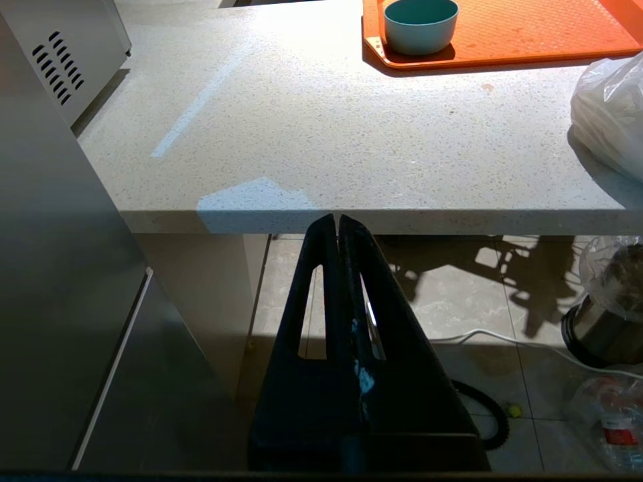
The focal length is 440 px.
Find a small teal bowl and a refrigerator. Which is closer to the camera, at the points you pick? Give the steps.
Small teal bowl: at (424, 31), depth ≈ 61.7 cm
Refrigerator: at (41, 373), depth ≈ 31.4 cm
Comparison: 31.4 < 61.7
Closer: refrigerator
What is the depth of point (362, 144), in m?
0.54
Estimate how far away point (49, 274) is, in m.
0.33
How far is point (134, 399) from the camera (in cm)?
44.9
